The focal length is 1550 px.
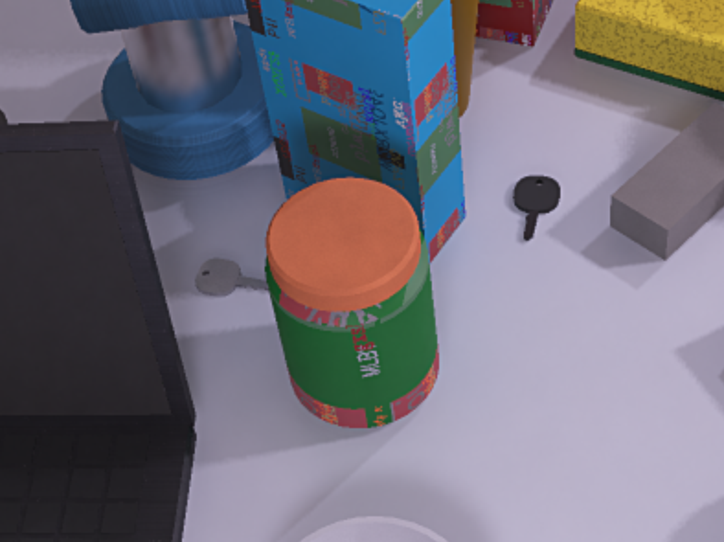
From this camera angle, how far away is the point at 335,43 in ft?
2.336

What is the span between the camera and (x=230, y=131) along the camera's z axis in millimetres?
838

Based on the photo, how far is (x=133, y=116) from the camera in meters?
0.849

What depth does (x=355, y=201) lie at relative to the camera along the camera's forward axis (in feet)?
2.282

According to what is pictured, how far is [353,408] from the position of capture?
0.728 metres
